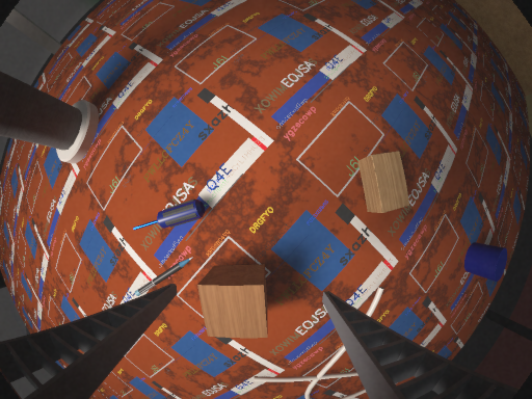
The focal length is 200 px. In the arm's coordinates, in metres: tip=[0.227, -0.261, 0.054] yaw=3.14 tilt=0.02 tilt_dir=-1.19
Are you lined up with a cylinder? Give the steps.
Cylinder: pixel (477, 257)
Spot straight below the gripper: (254, 264)
Error right in the image ≈ 0.301 m
Error up in the image ≈ -0.013 m (as if seen from straight overhead; perspective puts the point's pixel above the landing spot)
Image right, in the arm's axes = (cos(yaw), sin(yaw)) = (cos(3.14), sin(3.14)) = (-1.000, 0.002)
Image up, in the arm's axes = (-sin(yaw), cos(yaw)) = (-0.002, -1.000)
Move = error right × image right + error up × image up = 0.301 × (-1.000, 0.002) + (-0.013) × (-0.002, -1.000) = (-0.301, 0.014) m
Goal = tip + move = (0.227, -0.261) + (-0.301, 0.014) = (-0.074, -0.247) m
Distance to move = √((-0.301)² + 0.014²) = 0.301 m
Lined up (within 0.02 m)? 0.301 ≥ 0.02, so no
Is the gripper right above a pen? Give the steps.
Pen: pixel (162, 276)
Spot straight below the gripper: (254, 264)
Error right in the image ≈ -0.093 m
Error up in the image ≈ -0.020 m
Image right, in the arm's axes = (cos(yaw), sin(yaw)) = (cos(3.14), sin(3.14)) = (-1.000, 0.002)
Image up, in the arm's axes = (-sin(yaw), cos(yaw)) = (-0.002, -1.000)
Move = error right × image right + error up × image up = -0.093 × (-1.000, 0.002) + (-0.020) × (-0.002, -1.000) = (0.093, 0.020) m
Goal = tip + move = (0.227, -0.261) + (0.093, 0.020) = (0.320, -0.241) m
Distance to move = √(0.093² + 0.020²) = 0.095 m
Lined up (within 0.02 m)? 0.095 ≥ 0.02, so no
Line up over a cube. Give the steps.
Cube: pixel (235, 301)
Spot straight below the gripper: (254, 264)
Error right in the image ≈ -0.010 m
Error up in the image ≈ -0.014 m
Image right, in the arm's axes = (cos(yaw), sin(yaw)) = (cos(3.14), sin(3.14)) = (-1.000, 0.002)
Image up, in the arm's axes = (-sin(yaw), cos(yaw)) = (-0.002, -1.000)
Move = error right × image right + error up × image up = -0.010 × (-1.000, 0.002) + (-0.014) × (-0.002, -1.000) = (0.010, 0.014) m
Goal = tip + move = (0.227, -0.261) + (0.010, 0.014) = (0.237, -0.247) m
Distance to move = √(0.010² + 0.014²) = 0.017 m
Lined up to begin with (within 0.02 m)? 0.017 < 0.02, so yes
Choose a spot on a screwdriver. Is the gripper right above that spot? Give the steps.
Screwdriver: pixel (178, 214)
Spot straight below the gripper: (254, 264)
Error right in the image ≈ -0.066 m
Error up in the image ≈ 0.045 m
Image right, in the arm's axes = (cos(yaw), sin(yaw)) = (cos(3.14), sin(3.14)) = (-1.000, 0.002)
Image up, in the arm's axes = (-sin(yaw), cos(yaw)) = (-0.002, -1.000)
Move = error right × image right + error up × image up = -0.066 × (-1.000, 0.002) + 0.045 × (-0.002, -1.000) = (0.066, -0.045) m
Goal = tip + move = (0.227, -0.261) + (0.066, -0.045) = (0.293, -0.306) m
Distance to move = √(0.066² + (-0.045)²) = 0.080 m
Lined up (within 0.02 m)? 0.080 ≥ 0.02, so no
